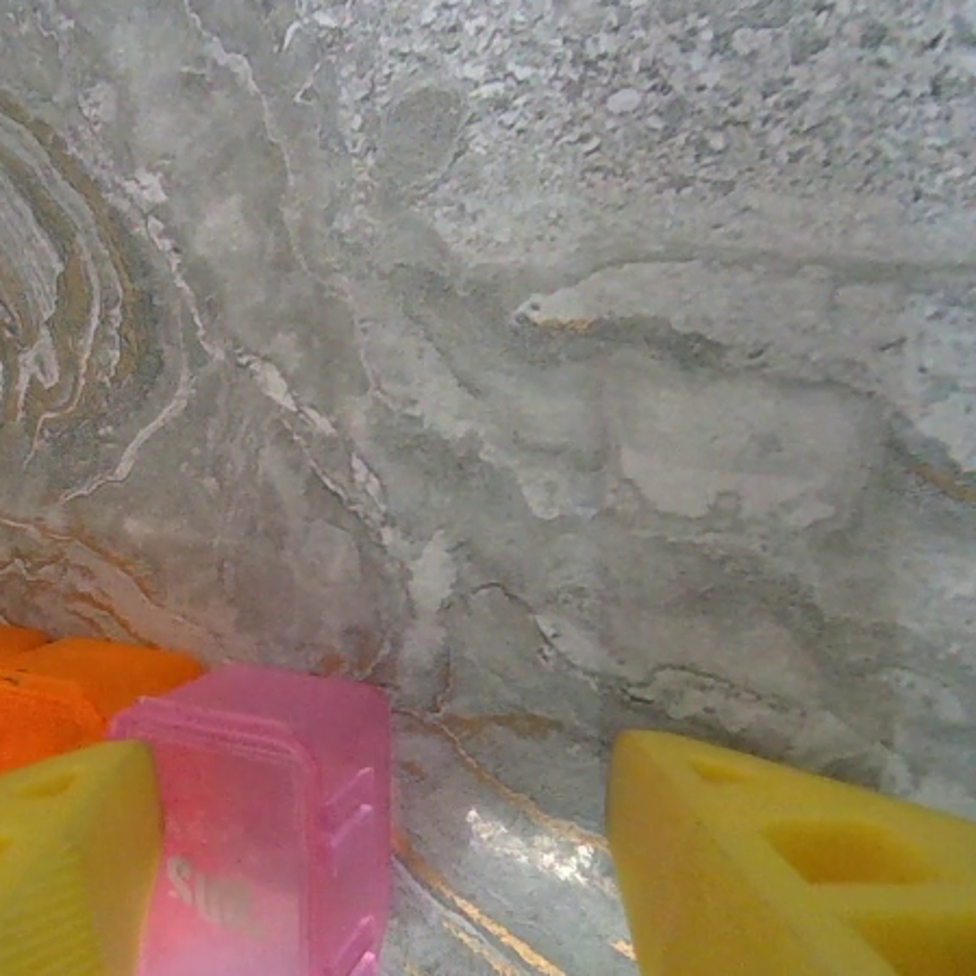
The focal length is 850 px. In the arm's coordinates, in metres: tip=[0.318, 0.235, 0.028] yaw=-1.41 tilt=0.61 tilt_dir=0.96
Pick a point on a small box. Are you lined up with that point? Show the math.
Small box: at (264, 824)
Where the gripper would land if it went straight down: (384, 776)
Offset right in the image ≈ -0.010 m
Offset up in the image ≈ -0.003 m
Image right, in the arm's axes = (cos(yaw), sin(yaw)) = (cos(-1.41), sin(-1.41)) = (0.160, -0.987)
Image up, in the arm's axes = (-sin(yaw), cos(yaw)) = (0.987, 0.160)
Move = offset right × image right + offset up × image up = -0.010 × (0.160, -0.987) + (-0.003) × (0.987, 0.160) = (-0.005, 0.009) m
Goal = tip + move = (0.318, 0.235) + (-0.005, 0.009) = (0.313, 0.244) m
Distance to move = √((-0.005)² + 0.009²) = 0.010 m
Lined up (within 0.02 m)? 0.010 < 0.02, so yes
